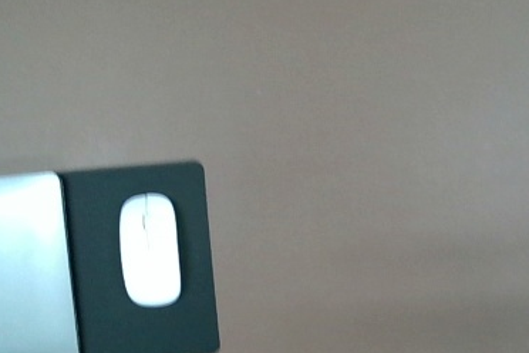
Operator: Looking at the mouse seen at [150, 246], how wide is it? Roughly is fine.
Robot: 6cm.
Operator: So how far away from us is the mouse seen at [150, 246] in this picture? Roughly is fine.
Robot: 58cm.
